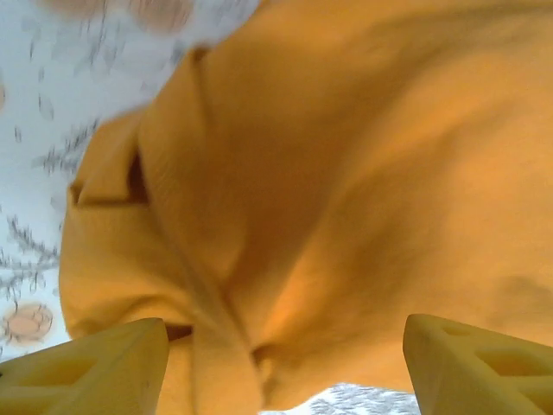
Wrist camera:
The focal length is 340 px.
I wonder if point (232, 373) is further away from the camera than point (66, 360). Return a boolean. True
